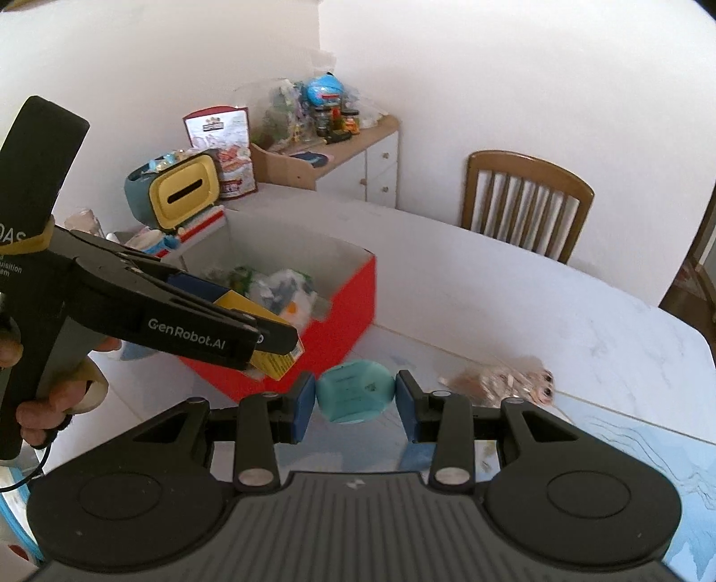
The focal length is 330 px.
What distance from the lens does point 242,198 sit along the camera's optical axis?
0.75 m

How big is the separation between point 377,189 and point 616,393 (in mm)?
991

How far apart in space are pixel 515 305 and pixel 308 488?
1.613ft

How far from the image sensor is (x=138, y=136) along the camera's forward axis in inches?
24.12

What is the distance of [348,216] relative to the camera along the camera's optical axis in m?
0.67

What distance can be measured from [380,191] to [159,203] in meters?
0.79

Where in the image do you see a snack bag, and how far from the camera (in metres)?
[224,148], 0.666 metres

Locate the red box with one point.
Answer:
[354,309]

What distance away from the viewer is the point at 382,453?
0.32m

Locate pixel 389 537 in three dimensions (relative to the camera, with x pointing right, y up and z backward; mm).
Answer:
(5, -36, -42)

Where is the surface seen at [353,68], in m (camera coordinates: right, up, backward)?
(-0.009, 0.886, -1.070)

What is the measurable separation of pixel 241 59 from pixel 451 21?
699mm

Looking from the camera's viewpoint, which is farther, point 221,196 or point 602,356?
point 221,196

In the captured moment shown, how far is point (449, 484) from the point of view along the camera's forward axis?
0.05 meters

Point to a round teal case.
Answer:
(356, 392)

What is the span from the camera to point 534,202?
998 millimetres

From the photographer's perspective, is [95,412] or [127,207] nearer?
[95,412]

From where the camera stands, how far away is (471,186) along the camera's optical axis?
3.428 feet

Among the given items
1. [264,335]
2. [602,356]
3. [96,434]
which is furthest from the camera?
[602,356]

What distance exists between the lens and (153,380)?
38.2 cm
